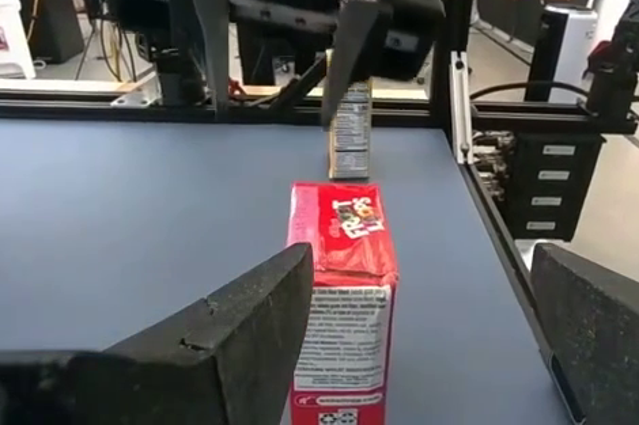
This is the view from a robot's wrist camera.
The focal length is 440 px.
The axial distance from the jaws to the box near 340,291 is 1.4in.
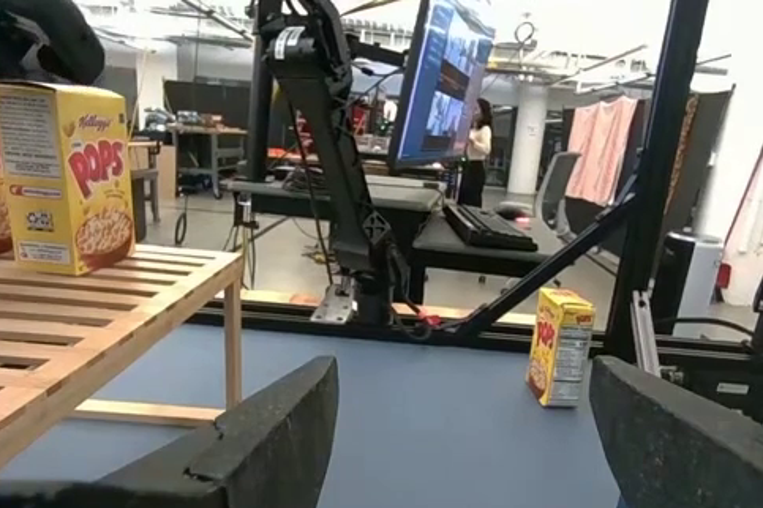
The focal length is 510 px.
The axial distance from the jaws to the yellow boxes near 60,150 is 9.2in.
